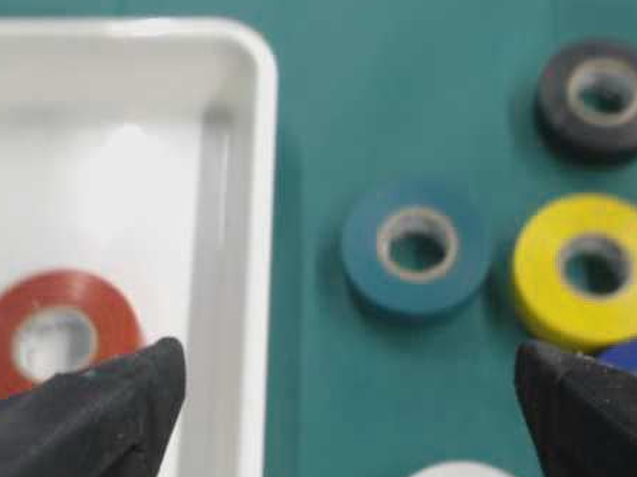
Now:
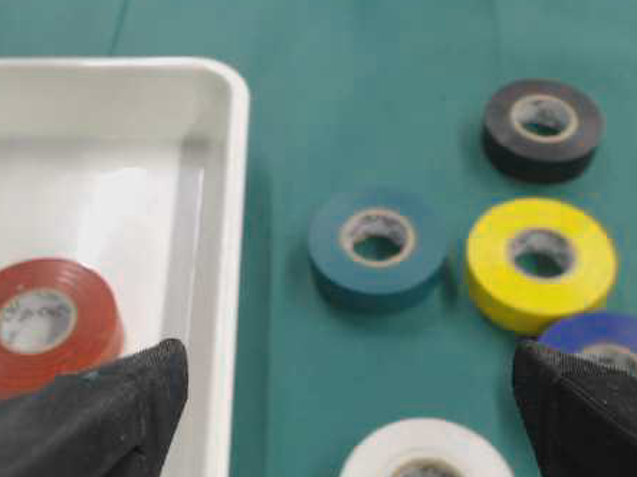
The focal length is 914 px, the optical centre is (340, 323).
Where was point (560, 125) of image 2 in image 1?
[622, 101]
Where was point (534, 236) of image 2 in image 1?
[587, 243]
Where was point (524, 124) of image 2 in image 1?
[581, 99]
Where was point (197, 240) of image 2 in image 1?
[223, 237]
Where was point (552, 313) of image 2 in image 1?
[605, 339]
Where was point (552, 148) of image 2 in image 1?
[612, 132]
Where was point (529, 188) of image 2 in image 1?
[586, 178]
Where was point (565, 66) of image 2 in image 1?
[631, 20]
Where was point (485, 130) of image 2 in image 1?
[538, 104]
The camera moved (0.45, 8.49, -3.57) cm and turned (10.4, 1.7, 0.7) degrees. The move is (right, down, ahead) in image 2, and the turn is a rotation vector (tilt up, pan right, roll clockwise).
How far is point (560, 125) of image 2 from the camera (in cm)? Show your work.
Same point in image 1: (622, 101)
Lens distortion: small
With the camera's turn undone = (622, 101) rotated by (-10.4, -1.7, -0.7) degrees = (584, 269)
Shift in y = 269 - 125 = 144 px
Pixels from centre = 269 - 323 = -54 px
Depth = (focal length * move down - pixels from centre * move ahead) / shift = (914 * 8.49 - (-54) * (-3.57)) / 144 = (7759.86 - 192.78) / 144 = 7567.08 / 144 = 52.5 cm
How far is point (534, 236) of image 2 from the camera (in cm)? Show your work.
Same point in image 1: (587, 243)
Lens distortion: small
With the camera's turn undone = (587, 243) rotated by (-10.4, -1.7, -0.7) degrees = (558, 407)
Shift in y = 407 - 236 = 171 px
Pixels from centre = 407 - 323 = 84 px
Depth = (focal length * move down - pixels from centre * move ahead) / shift = (914 * 8.49 - 84 * (-3.57)) / 171 = (7759.86 - (-299.88)) / 171 = 8059.74 / 171 = 47.1 cm
